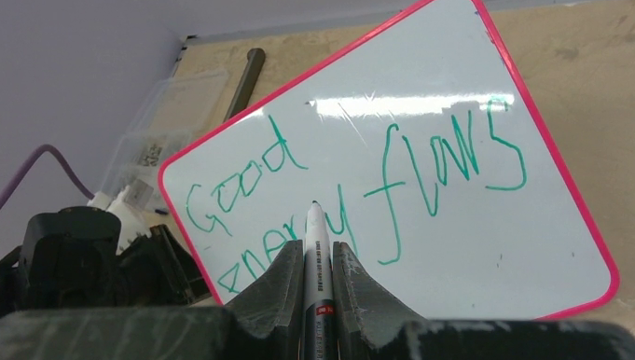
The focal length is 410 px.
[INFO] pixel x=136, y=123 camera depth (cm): 79.3
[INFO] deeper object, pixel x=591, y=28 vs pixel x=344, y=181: pixel x=591, y=28
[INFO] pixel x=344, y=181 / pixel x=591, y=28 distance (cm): 32.6
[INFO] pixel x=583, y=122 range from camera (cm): 39.6
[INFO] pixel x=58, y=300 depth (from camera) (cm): 36.4
